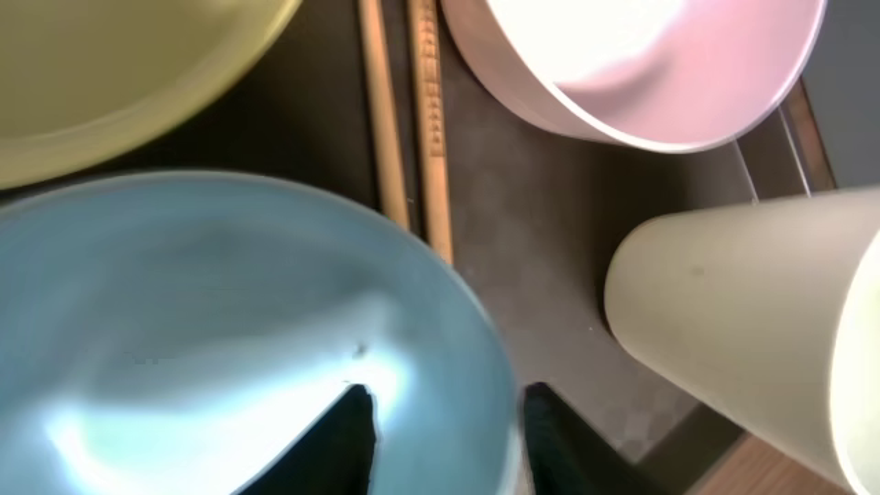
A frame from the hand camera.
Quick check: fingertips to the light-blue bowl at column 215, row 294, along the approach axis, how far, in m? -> 0.028
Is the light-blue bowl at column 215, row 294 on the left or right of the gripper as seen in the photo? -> left
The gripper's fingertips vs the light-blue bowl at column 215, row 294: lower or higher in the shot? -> lower
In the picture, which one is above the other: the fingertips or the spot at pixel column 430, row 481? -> the fingertips
